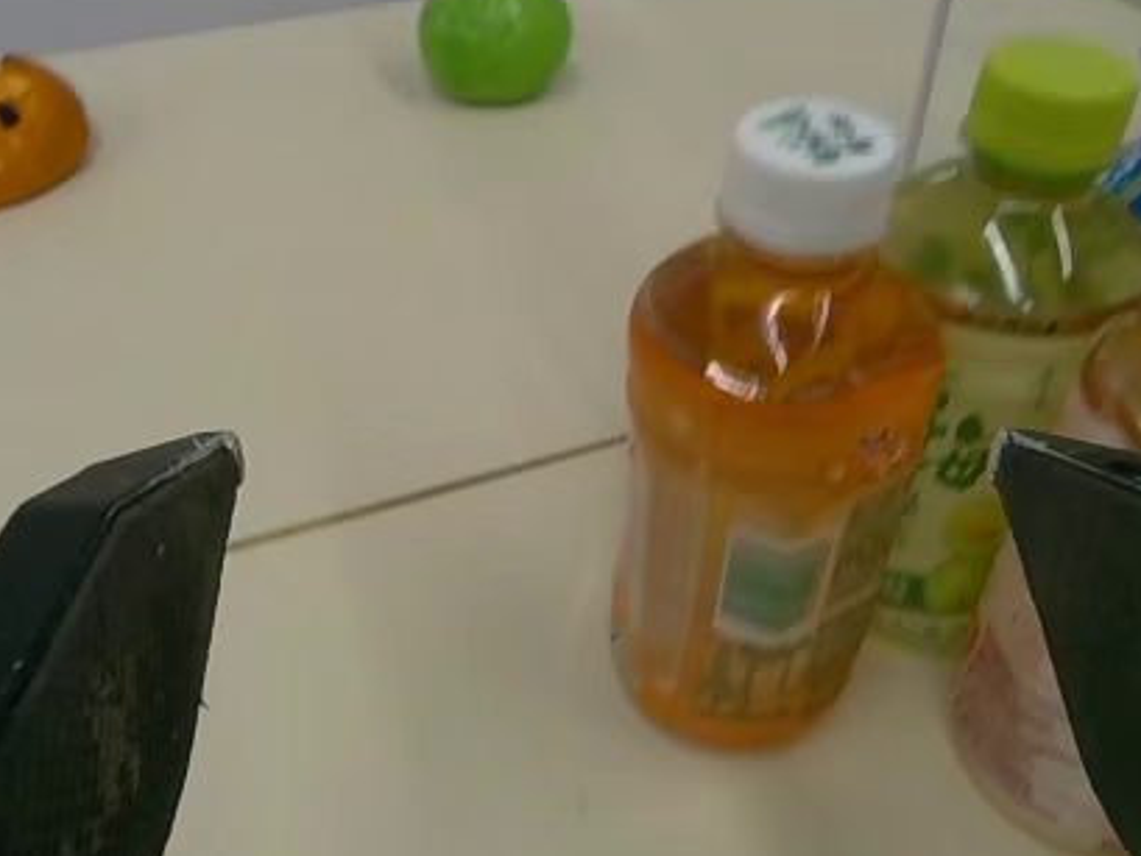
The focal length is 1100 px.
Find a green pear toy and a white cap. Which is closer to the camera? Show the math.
Green pear toy: at (495, 26), depth ≈ 50.2 cm
White cap: at (810, 179), depth ≈ 18.6 cm
Depths: 18.6 < 50.2
Answer: white cap
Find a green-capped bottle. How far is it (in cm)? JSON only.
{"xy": [1028, 255], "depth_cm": 22.0}
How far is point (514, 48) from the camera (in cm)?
50.5
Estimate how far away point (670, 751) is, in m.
0.259
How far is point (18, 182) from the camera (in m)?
0.452
